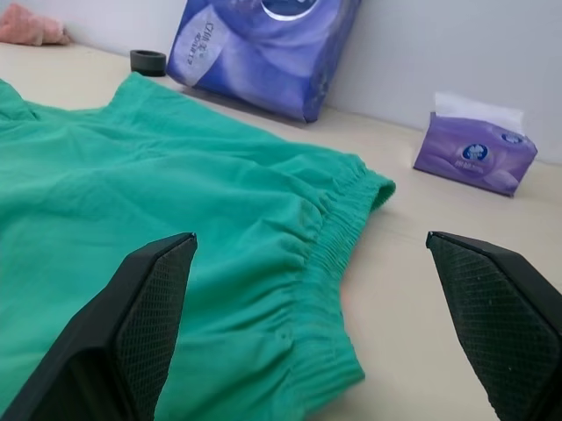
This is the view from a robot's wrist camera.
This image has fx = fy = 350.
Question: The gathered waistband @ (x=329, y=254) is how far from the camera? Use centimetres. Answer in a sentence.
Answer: Seen from the camera, the gathered waistband @ (x=329, y=254) lies at a depth of 22.7 centimetres.

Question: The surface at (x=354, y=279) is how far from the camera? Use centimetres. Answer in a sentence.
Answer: Seen from the camera, the surface at (x=354, y=279) lies at a depth of 22.9 centimetres.

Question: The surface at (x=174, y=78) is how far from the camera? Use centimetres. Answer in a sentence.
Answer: Seen from the camera, the surface at (x=174, y=78) lies at a depth of 54.1 centimetres.

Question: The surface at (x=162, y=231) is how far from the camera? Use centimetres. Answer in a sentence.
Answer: Seen from the camera, the surface at (x=162, y=231) lies at a depth of 20.9 centimetres.

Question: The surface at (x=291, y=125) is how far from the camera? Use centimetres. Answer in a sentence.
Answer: Seen from the camera, the surface at (x=291, y=125) lies at a depth of 49.7 centimetres.

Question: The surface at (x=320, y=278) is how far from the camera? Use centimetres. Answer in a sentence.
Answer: Seen from the camera, the surface at (x=320, y=278) lies at a depth of 20.3 centimetres.

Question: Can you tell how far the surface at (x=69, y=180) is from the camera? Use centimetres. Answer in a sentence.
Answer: The estimated depth of the surface at (x=69, y=180) from the camera is 21.6 centimetres.

